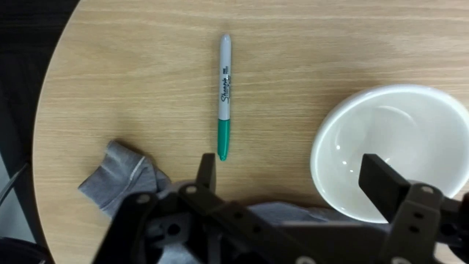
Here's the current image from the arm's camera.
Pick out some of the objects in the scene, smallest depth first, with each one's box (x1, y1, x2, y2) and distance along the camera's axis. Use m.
1. white bowl: [310, 85, 469, 223], 0.269 m
2. green sharpie marker: [218, 34, 231, 161], 0.280 m
3. gray cloth: [78, 141, 358, 264], 0.314 m

